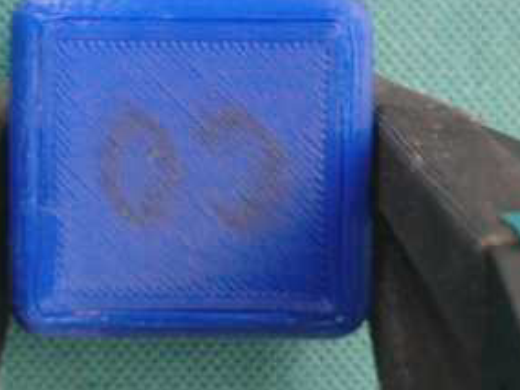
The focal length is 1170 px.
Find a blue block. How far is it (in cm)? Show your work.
Position in the image: (189, 162)
Edges: (9, 161), (370, 164)
Size in pixels = sqrt((370 - 9)^2 + (164 - 161)^2) = 361 px
Physical size: about 4.0 cm
Distance from the camera = focal length * physical size / size in pixels = 1170 * 4.0 / 361 = 13.0 cm
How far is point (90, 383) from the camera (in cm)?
16.3
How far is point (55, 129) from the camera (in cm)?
12.7
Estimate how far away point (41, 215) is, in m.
0.127
